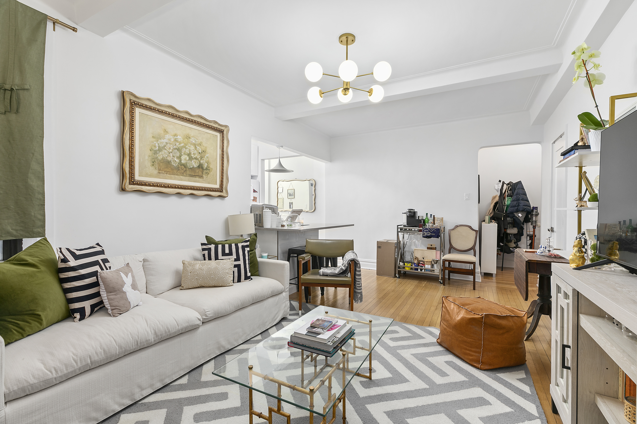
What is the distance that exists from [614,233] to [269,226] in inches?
127

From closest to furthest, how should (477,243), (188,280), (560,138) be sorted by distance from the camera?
1. (188,280)
2. (560,138)
3. (477,243)

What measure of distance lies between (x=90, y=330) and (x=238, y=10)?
7.93 ft

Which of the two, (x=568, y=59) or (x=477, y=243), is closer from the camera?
(x=568, y=59)

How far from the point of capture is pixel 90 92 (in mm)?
2398

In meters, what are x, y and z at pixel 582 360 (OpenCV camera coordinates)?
(1.20, 0.67, 1.37)

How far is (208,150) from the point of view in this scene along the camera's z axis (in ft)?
11.1

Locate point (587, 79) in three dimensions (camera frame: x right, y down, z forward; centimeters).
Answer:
(154, -76, 173)

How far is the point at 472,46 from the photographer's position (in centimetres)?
283

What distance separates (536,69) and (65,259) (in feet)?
13.8

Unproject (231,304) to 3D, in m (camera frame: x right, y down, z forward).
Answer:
(-0.69, 0.73, 2.37)

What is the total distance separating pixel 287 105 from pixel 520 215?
4738 millimetres

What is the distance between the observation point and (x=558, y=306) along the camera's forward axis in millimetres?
1650

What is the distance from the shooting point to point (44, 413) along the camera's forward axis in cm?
137

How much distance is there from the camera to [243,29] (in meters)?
2.61

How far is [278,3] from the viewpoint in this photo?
228 centimetres

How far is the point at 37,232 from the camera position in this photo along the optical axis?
2.06m

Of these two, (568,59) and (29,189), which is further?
(568,59)

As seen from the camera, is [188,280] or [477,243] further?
[477,243]

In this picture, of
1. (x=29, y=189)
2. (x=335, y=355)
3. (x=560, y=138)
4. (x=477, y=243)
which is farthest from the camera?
(x=477, y=243)

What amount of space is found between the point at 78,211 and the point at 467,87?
418 centimetres

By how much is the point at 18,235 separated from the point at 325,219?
4990 millimetres

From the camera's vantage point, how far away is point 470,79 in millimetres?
3184
